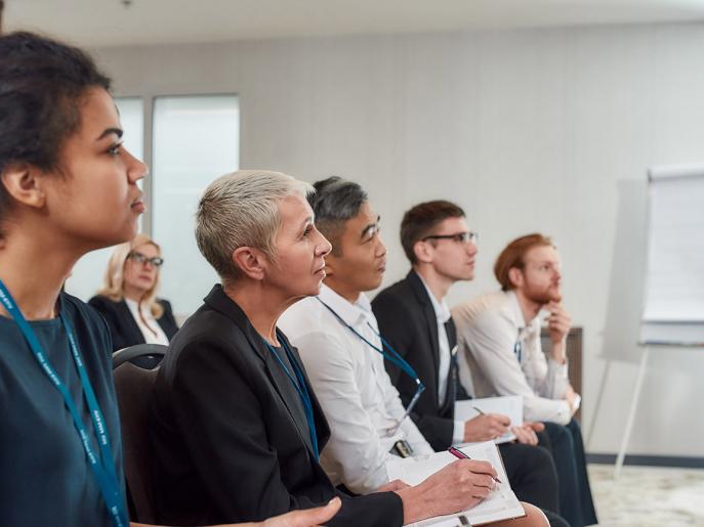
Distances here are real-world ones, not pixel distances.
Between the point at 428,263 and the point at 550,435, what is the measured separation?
805 millimetres

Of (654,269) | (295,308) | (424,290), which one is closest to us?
(295,308)

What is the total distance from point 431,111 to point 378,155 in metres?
0.46

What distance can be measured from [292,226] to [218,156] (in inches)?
183

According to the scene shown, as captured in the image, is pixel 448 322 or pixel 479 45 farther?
pixel 479 45

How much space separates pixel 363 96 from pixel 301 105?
1.41 feet

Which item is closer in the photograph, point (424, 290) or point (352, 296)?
point (352, 296)

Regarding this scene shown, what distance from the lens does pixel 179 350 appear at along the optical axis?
146 cm

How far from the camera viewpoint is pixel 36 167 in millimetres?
967

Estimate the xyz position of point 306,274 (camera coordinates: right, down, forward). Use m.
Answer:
(-0.09, 0.02, 1.68)

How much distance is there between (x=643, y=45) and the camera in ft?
18.6

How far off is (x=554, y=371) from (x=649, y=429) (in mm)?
2318

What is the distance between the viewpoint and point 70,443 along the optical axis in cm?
98

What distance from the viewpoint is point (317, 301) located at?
7.09 ft

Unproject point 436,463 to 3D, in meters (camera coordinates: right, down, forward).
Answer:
(0.19, 0.44, 1.94)

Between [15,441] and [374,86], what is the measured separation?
17.3 ft

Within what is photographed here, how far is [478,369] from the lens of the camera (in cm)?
354

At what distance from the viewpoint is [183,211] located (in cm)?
620

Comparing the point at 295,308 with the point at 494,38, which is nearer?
the point at 295,308

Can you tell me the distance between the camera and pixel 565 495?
3.19 m

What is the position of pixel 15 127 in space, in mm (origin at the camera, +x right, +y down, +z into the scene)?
(-365, -148, 937)

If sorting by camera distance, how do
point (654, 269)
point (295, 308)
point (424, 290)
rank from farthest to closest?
point (654, 269) > point (424, 290) > point (295, 308)

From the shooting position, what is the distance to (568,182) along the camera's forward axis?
18.9 feet
